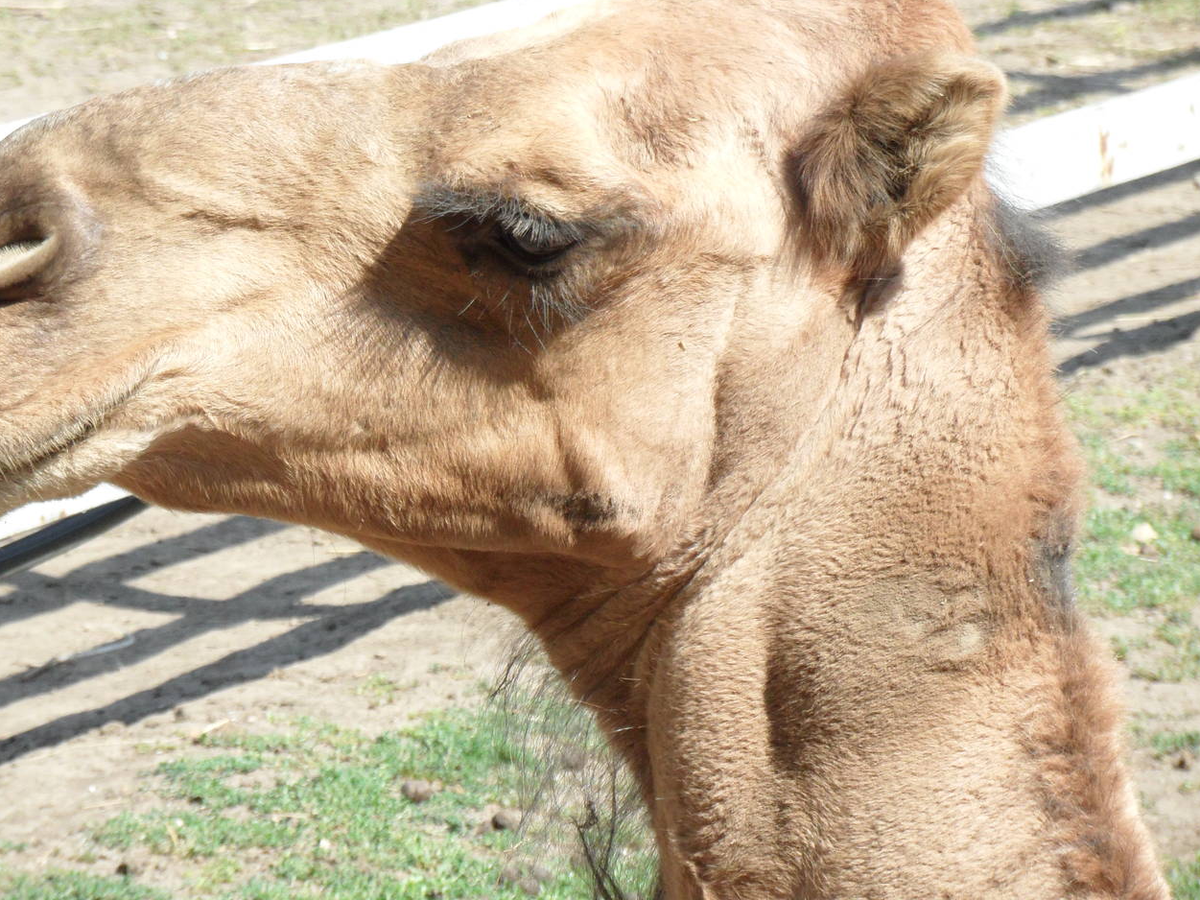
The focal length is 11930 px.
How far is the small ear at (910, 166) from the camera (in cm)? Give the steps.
Opposite edges: (990, 63), (815, 245)
Real span ≈ 12.0 cm
Span in pixels = √((990 - 815)² + (245 - 63)²) = 252 px
Distance from the camera = focal length × real span / span in pixels = 11930 × 12.0 / 252 = 568.1 cm
